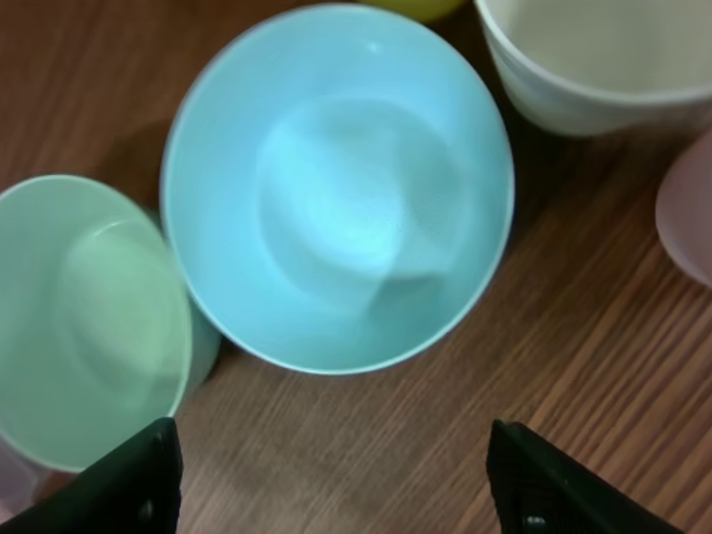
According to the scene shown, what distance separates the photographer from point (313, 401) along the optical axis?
214mm

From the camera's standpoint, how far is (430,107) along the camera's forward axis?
0.183m

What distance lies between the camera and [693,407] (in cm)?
17.6

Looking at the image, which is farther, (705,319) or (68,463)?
(68,463)

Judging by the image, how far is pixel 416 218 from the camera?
7.70 inches

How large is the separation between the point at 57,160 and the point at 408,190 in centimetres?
18.3

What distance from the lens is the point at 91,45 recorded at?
0.769ft

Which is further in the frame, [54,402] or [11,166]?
[11,166]

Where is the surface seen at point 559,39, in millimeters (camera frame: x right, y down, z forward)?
(76, -85, 179)

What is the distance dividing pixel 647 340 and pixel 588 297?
0.026 metres

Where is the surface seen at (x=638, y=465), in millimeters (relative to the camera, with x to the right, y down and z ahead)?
(106, 75, 182)

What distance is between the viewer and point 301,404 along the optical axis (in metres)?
0.215

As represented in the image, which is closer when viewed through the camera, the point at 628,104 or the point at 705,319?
the point at 628,104

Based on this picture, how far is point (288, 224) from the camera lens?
0.688ft

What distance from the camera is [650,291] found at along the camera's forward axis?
0.177 metres

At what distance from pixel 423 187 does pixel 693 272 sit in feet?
0.326

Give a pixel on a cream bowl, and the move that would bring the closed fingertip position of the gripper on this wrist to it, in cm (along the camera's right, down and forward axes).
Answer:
[634,60], offset (10.1, -10.9, 7.7)

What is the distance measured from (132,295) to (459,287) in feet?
0.518

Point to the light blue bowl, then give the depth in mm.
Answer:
[338, 187], 203 mm
